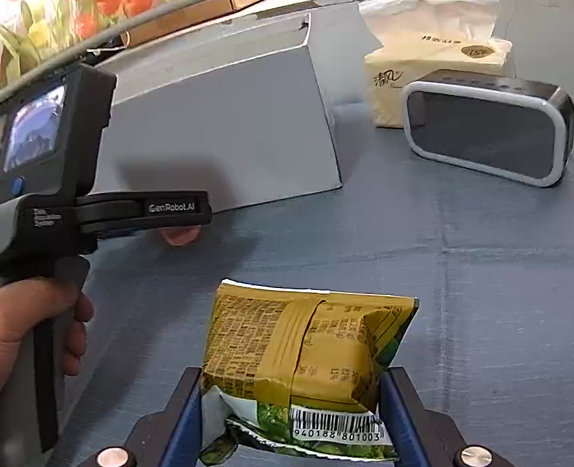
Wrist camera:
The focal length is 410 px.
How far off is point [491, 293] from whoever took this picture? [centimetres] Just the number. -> 20.8
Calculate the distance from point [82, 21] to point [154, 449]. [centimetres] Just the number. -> 69.5
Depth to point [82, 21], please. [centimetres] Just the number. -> 55.6
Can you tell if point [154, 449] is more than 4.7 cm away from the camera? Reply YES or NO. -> YES
